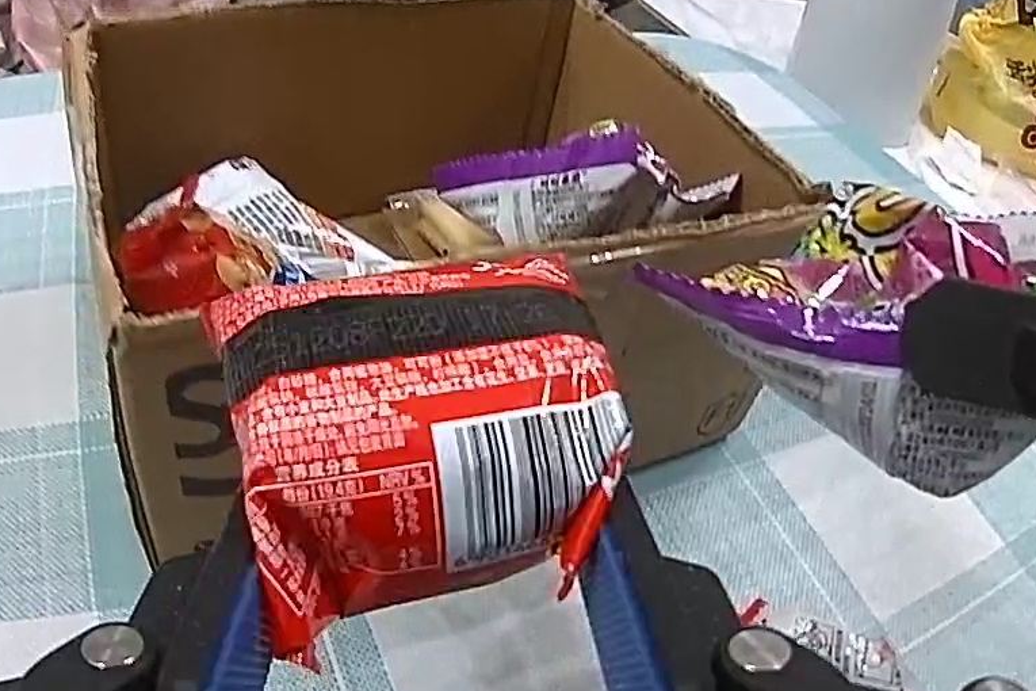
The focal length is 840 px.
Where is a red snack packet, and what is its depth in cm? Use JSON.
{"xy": [427, 428], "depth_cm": 10.4}
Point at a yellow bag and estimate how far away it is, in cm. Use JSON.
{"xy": [1023, 96], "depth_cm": 72.5}
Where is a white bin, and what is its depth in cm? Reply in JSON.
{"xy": [880, 8], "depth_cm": 65.6}
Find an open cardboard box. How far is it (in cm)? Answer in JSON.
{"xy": [325, 76], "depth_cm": 30.6}
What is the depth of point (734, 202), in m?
0.259
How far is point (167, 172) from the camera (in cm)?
30.3
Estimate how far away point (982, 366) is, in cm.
10.8
